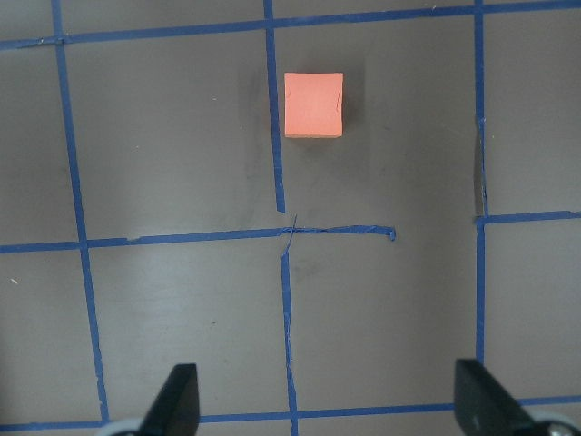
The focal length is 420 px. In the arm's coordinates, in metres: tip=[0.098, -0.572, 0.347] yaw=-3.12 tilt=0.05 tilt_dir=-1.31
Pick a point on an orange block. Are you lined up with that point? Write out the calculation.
Orange block: pixel (313, 95)
Going straight down, the gripper lands at: (308, 249)
Offset right in the picture ≈ 0.008 m
Offset up in the picture ≈ 0.167 m
Picture right, in the arm's axes = (cos(yaw), sin(yaw)) = (cos(-3.12), sin(-3.12)) = (-1.000, -0.022)
Picture up, in the arm's axes = (-sin(yaw), cos(yaw)) = (0.022, -1.000)
Move = offset right * picture right + offset up * picture up = 0.008 * (-1.000, -0.022) + 0.167 * (0.022, -1.000) = (-0.004, -0.167) m
Goal = tip + move = (0.098, -0.572) + (-0.004, -0.167) = (0.094, -0.739) m
Length of the move = sqrt((-0.004)^2 + (-0.167)^2) = 0.167 m
Lined up (within 0.02 m)? 0.167 >= 0.02, so no
